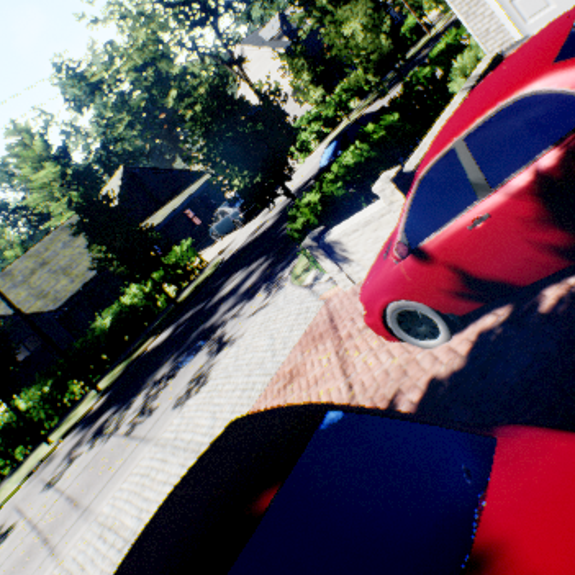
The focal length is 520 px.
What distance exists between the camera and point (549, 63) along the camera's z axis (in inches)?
138

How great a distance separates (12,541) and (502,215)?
15.4m

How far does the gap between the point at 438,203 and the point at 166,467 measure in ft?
27.4

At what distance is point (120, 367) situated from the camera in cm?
2222

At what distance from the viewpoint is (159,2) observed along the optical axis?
27.1 m

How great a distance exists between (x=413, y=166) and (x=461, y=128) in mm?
4468

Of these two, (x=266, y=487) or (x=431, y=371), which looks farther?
(x=431, y=371)

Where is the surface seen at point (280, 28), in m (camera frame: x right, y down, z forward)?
(-0.75, -28.50, 53.70)

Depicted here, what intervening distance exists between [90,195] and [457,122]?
19997mm

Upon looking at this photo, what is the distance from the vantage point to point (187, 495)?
306 cm

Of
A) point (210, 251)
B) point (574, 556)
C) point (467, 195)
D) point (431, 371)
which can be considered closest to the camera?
point (574, 556)

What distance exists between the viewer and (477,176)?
421 centimetres

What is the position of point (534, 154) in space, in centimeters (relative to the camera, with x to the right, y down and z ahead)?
(183, -100, 379)

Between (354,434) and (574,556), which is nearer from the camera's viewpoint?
(574,556)

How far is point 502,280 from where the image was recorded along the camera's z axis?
468cm

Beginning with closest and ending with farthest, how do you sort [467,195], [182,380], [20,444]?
[467,195], [182,380], [20,444]

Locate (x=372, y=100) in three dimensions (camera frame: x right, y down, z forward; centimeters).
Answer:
(549, -1214, 3234)

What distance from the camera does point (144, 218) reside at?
119ft

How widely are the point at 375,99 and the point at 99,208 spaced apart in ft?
63.5

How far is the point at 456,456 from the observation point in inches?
82.5

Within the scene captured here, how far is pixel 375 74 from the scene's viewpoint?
737 inches

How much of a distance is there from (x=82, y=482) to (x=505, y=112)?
45.4ft

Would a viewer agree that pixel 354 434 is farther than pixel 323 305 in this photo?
No
